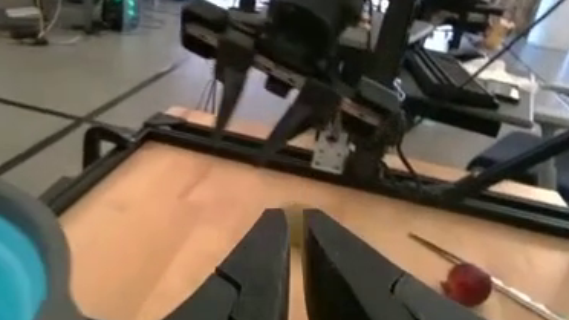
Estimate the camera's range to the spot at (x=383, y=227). 714 mm
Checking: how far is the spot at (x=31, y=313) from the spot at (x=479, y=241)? 642 mm
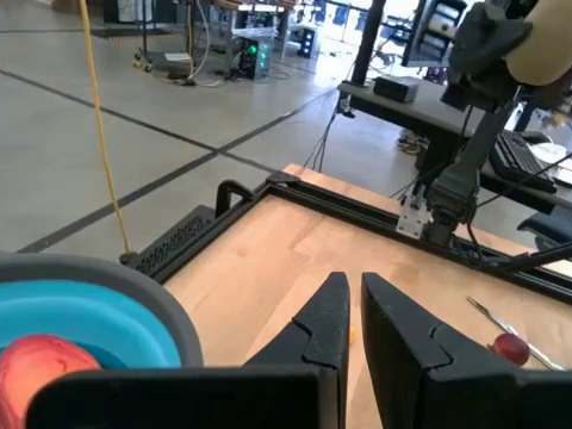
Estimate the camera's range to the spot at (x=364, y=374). 482 mm
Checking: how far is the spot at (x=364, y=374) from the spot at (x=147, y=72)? 4645 mm
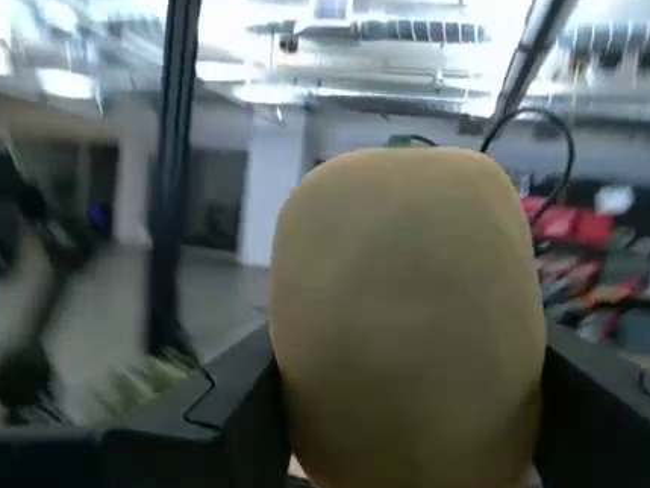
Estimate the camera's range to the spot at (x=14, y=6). 4073 mm
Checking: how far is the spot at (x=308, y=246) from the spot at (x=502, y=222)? 32 mm
